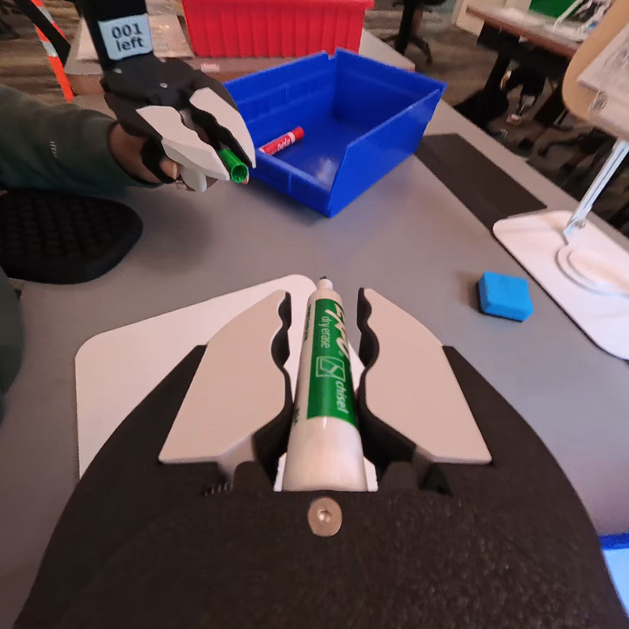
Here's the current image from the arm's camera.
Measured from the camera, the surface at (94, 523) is 0.054 metres away.
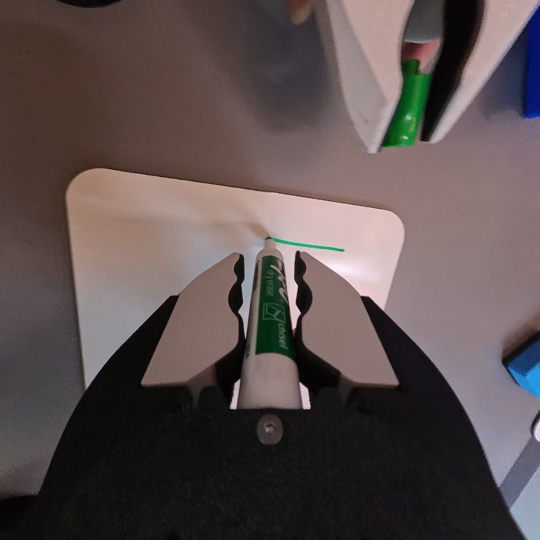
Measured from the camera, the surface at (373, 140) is 0.091 metres away.
